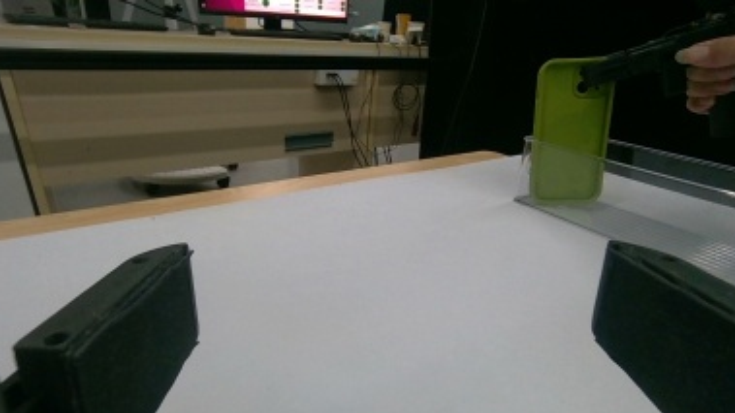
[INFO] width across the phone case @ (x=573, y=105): 81 millimeters
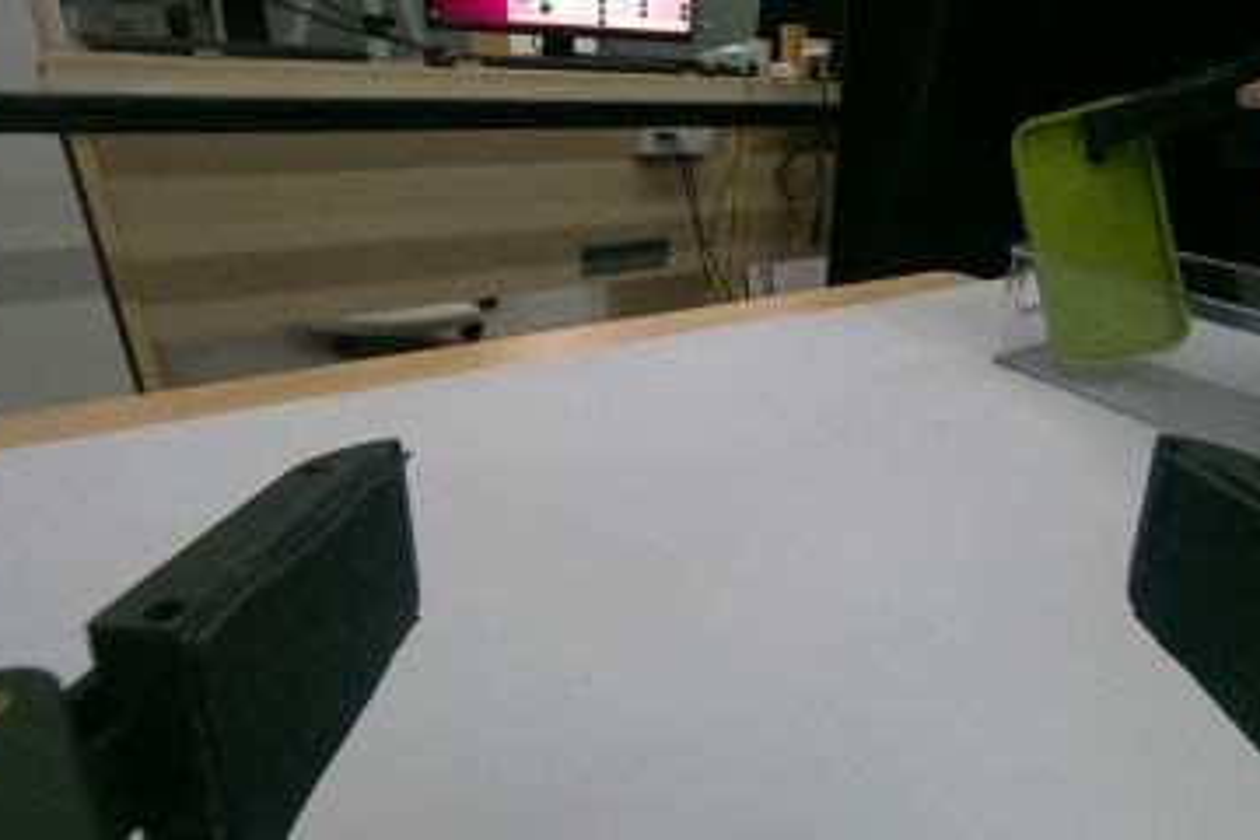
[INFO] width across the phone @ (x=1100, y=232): 82 millimeters
